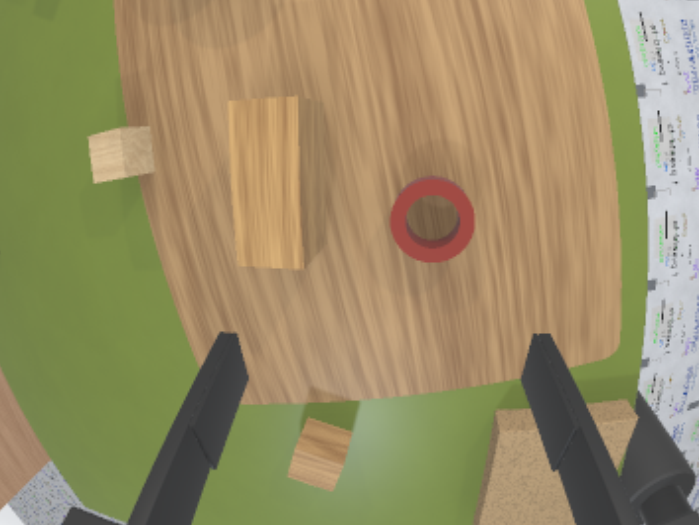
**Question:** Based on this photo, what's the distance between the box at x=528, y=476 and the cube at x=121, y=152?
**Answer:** 15.2 in

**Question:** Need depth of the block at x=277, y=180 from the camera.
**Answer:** 8.0 in

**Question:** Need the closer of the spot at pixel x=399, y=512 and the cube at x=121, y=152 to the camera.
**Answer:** the cube at x=121, y=152

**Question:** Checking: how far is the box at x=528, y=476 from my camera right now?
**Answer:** 10.6 in

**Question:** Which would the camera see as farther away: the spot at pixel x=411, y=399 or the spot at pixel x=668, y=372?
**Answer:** the spot at pixel x=668, y=372

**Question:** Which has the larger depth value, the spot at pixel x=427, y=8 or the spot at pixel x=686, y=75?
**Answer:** the spot at pixel x=686, y=75

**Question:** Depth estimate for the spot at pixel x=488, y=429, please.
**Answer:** 11.5 in

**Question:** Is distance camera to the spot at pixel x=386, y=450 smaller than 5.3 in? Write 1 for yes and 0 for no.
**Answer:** 0

